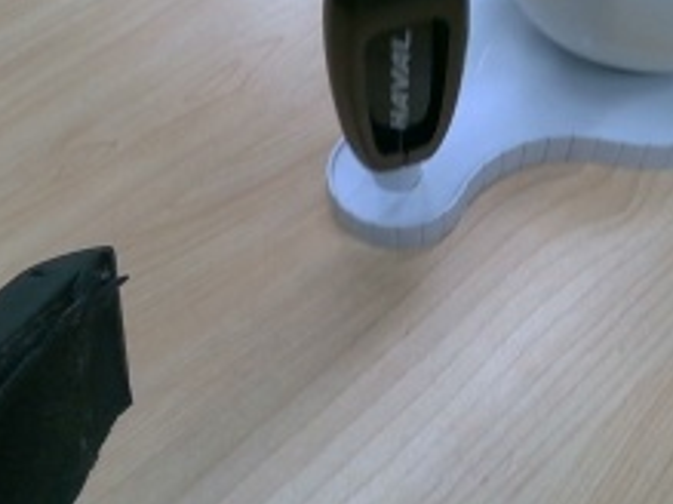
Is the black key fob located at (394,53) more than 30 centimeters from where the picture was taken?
no
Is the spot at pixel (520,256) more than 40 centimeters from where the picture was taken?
no
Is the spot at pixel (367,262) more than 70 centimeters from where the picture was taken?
no
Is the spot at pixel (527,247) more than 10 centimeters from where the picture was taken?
yes
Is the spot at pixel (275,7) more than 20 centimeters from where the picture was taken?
yes
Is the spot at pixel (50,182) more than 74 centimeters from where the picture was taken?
no
